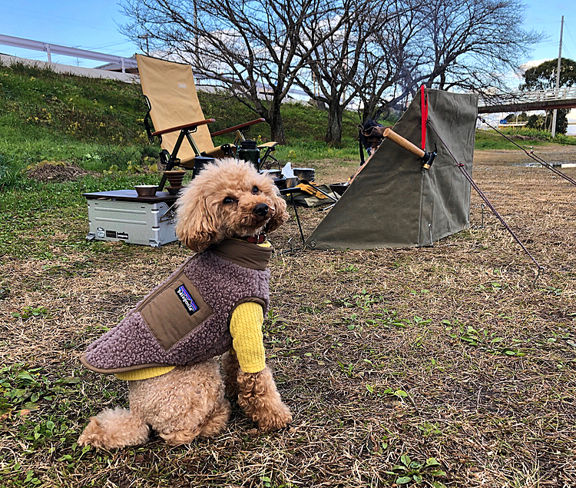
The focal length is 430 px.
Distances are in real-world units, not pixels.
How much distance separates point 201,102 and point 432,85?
39.2 feet

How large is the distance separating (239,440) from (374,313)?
142cm

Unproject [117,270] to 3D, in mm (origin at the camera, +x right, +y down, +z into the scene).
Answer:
(-1459, 223, 3646)

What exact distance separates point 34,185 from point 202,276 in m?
6.61

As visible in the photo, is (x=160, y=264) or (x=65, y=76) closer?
(x=160, y=264)

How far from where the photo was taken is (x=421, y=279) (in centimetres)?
341

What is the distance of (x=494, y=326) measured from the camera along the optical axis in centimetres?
259

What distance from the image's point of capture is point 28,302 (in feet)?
9.54

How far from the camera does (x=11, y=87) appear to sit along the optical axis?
39.9 feet

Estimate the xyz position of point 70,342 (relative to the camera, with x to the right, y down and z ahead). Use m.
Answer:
(-1.22, 0.55, 2.40)

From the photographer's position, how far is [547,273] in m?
3.43

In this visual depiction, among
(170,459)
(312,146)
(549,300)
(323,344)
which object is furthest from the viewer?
(312,146)

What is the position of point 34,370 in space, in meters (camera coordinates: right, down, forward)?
(-1.24, 0.62, 2.10)

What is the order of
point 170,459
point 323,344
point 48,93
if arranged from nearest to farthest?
point 170,459 → point 323,344 → point 48,93

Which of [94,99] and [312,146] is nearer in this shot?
[94,99]

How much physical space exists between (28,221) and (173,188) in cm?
205

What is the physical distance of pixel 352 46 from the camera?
1669 cm

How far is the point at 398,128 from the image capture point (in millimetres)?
3996

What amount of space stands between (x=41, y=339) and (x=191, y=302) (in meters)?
1.40

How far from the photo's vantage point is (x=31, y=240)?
4.39m

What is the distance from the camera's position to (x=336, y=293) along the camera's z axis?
3139 millimetres

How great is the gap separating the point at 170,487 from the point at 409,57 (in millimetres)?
20322

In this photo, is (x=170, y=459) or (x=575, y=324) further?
(x=575, y=324)
